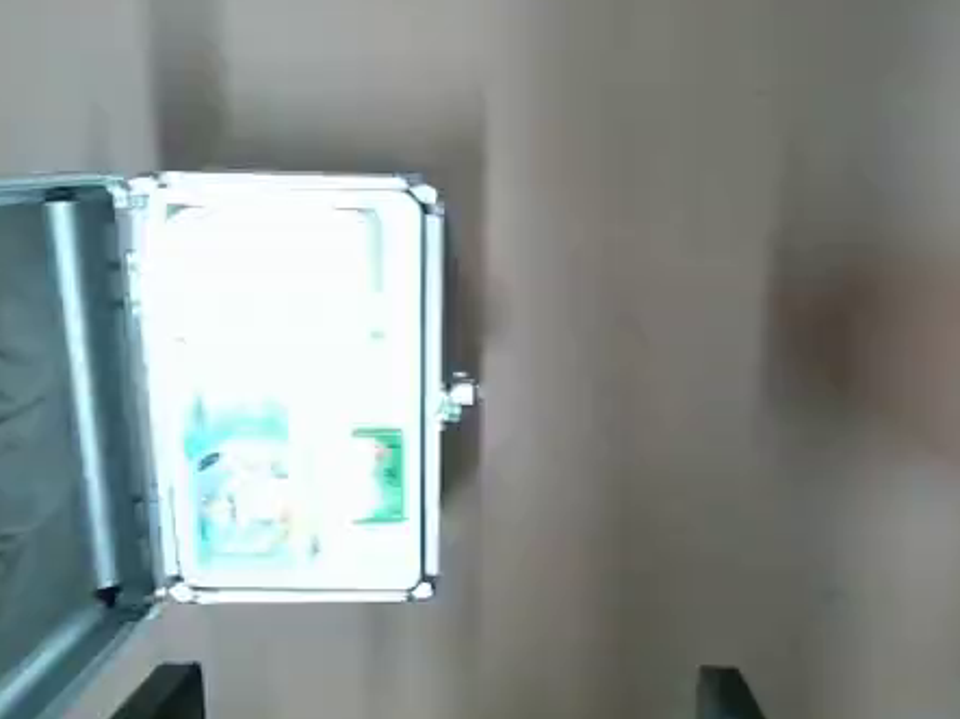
From the tips of the fingers, how far forward along the approach axis is the silver case at x=245, y=399?

35.0 cm

what sideways move puts the gripper in line with the silver case at x=245, y=399?

left by 15.0 cm

In the camera's picture, would you move the gripper up or down to point at the silver case at x=245, y=399?

up

